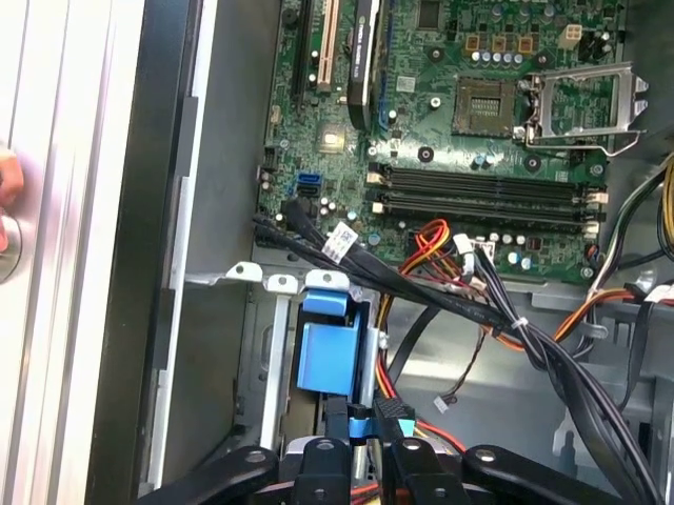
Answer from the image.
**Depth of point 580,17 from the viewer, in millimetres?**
295mm

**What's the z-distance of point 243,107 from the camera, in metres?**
0.254m

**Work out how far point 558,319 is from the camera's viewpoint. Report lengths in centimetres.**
29.8cm

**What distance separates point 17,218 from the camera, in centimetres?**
35.8cm

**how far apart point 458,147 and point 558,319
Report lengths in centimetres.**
14.3cm

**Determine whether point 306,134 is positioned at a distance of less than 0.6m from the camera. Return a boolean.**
True

